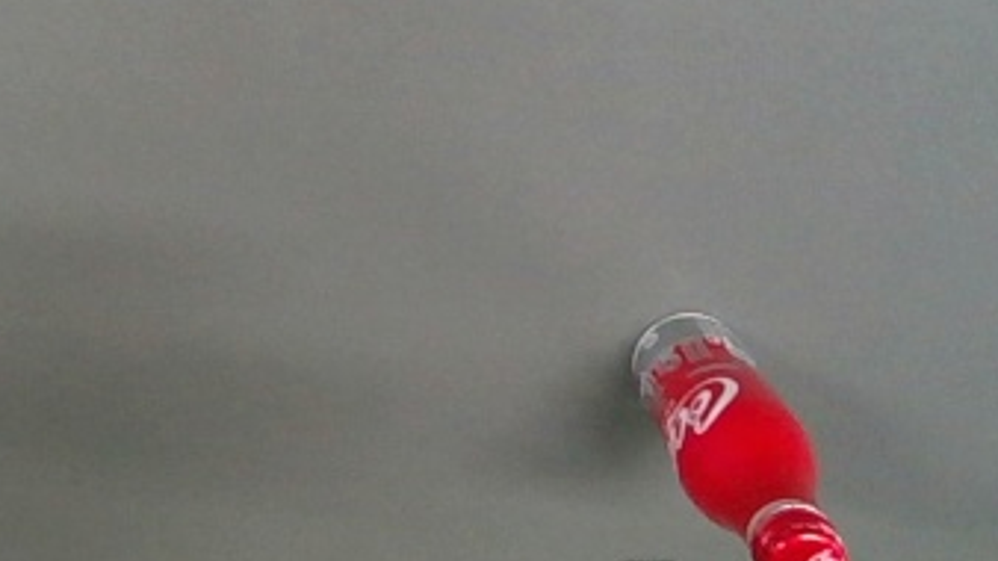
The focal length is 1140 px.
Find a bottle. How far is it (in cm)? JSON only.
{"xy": [739, 447], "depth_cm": 41.5}
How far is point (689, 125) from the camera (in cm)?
51.8
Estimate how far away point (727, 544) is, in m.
0.56
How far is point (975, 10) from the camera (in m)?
0.50
